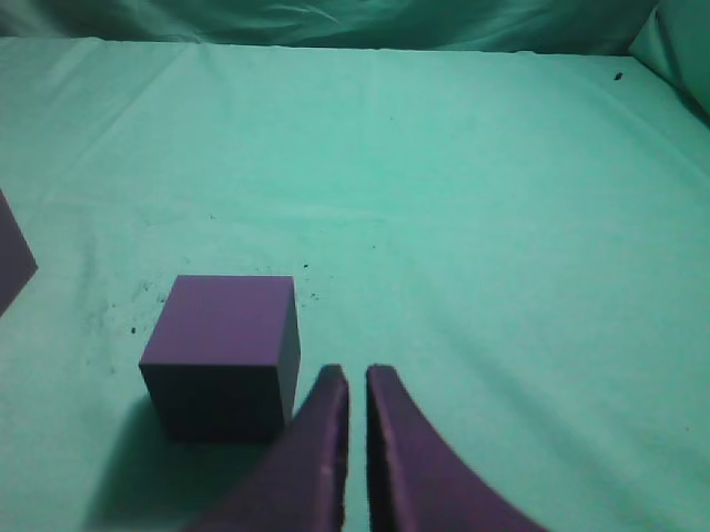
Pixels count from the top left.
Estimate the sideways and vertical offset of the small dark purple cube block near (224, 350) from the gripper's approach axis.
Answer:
0.050 meters to the left and 0.056 meters down.
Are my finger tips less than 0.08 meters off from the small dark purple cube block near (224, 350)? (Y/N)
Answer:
N.
